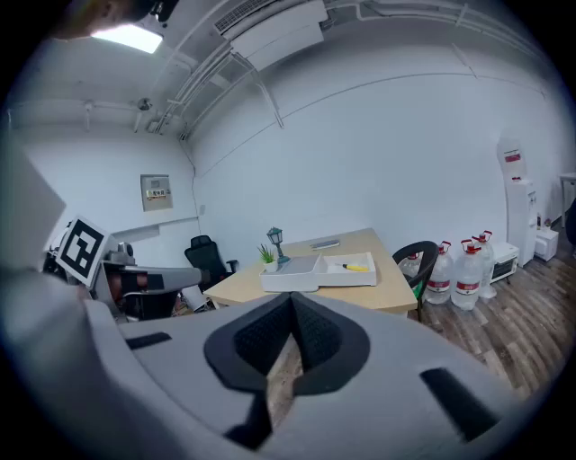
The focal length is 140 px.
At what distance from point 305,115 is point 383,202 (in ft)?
3.89

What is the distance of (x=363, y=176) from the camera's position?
1091 millimetres

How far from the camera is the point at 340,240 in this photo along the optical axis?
1060 mm

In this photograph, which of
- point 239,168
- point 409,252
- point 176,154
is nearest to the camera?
point 409,252

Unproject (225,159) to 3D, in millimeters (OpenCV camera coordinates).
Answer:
(-919, -977, 1783)

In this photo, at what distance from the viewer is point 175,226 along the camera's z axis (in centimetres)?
177.2

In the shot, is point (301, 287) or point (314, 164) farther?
point (314, 164)

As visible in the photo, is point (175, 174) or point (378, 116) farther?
point (175, 174)

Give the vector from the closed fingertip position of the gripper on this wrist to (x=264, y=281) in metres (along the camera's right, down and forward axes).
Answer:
(-0.100, 0.201, 0.475)

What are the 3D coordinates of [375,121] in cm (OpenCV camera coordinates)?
(80.8, -95.7, 93.3)

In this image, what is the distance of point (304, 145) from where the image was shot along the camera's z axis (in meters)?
1.27

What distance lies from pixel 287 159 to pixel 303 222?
2.309ft

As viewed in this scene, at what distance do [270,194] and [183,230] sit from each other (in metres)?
1.58

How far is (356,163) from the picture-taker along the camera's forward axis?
43.08 inches

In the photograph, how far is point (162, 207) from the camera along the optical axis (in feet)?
5.32

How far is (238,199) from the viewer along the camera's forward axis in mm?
1778

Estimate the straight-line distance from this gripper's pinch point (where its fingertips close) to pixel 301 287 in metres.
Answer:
0.45

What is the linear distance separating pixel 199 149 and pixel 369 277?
294.6 centimetres

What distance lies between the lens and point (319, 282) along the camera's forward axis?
0.48 metres

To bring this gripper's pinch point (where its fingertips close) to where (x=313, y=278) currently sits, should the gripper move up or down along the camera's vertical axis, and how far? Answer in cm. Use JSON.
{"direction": "down", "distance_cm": 14.6}

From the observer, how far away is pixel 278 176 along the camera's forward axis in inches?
57.39

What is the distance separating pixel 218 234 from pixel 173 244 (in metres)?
0.73

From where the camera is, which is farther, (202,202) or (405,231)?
(202,202)

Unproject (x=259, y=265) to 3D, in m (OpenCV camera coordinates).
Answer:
(-0.219, 0.312, 1.020)

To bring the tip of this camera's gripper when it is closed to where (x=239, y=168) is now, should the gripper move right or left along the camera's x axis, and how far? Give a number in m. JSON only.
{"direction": "left", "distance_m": 0.635}

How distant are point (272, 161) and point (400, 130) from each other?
4.378 ft

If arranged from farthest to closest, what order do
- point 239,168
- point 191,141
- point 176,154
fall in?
point 191,141
point 176,154
point 239,168
